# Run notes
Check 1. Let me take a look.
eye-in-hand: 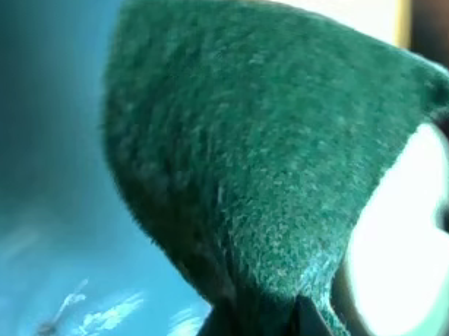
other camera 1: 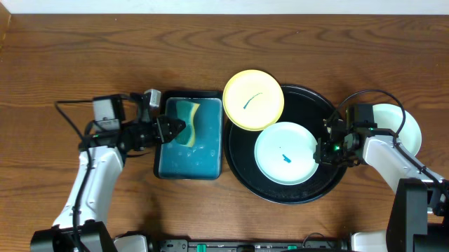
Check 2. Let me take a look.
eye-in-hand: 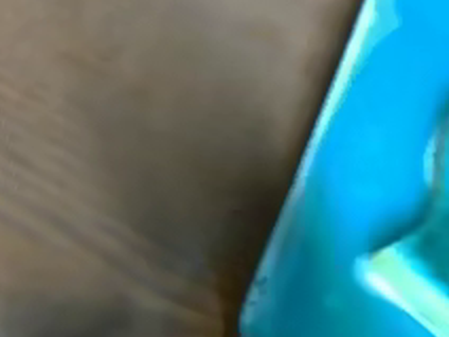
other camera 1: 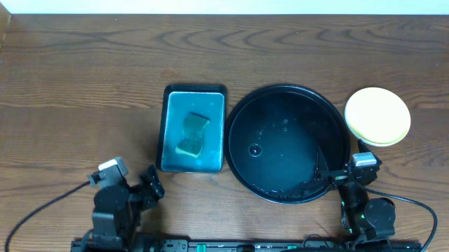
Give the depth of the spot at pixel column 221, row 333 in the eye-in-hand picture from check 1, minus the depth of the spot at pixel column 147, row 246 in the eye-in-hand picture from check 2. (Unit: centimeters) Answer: -17.8
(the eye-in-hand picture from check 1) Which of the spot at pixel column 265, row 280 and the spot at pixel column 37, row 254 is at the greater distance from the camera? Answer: spot at pixel column 37, row 254
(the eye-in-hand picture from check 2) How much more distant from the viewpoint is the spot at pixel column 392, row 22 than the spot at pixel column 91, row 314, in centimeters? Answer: 8.4
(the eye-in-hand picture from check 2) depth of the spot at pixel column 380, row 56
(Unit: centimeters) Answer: 31.2
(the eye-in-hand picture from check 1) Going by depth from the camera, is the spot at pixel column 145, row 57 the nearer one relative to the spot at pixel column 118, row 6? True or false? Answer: True.
